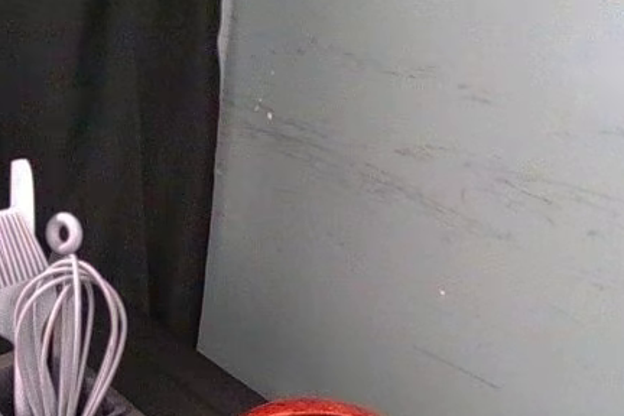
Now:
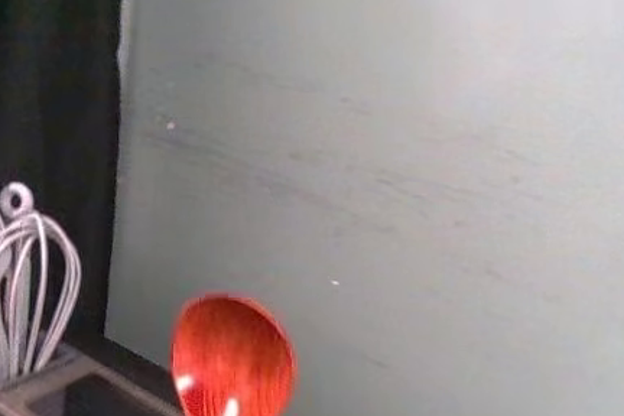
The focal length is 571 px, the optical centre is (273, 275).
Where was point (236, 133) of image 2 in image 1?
[338, 126]
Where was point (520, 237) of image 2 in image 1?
out of view
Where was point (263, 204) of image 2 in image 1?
[365, 203]
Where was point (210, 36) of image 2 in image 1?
[312, 20]
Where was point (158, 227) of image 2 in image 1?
[254, 223]
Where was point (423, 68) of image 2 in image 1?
[560, 49]
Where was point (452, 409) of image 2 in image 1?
out of view
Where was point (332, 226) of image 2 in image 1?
[442, 230]
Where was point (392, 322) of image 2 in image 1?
[507, 341]
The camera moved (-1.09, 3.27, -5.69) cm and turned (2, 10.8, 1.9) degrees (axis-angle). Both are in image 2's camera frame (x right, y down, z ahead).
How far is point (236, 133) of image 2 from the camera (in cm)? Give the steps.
Match in image 1: (338, 126)
Lens distortion: small
Corrected for the turn = (338, 126) rotated by (-2, -10.8, -1.9) degrees = (225, 147)
Disparity in y = 147 - 133 = 14 px
Pixels from centre = 147 - 275 = -128 px
Depth = (focal length * move down - pixels from centre * move ahead) / disparity = (571 * 3.27 - (-128) * (-5.69)) / 14 = (1867.17 - 728.32) / 14 = 1138.85 / 14 = 81.3 cm
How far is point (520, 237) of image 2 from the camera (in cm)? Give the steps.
Match in image 1: out of view, so can't triangulate
Estimated depth ~ 67.4 cm
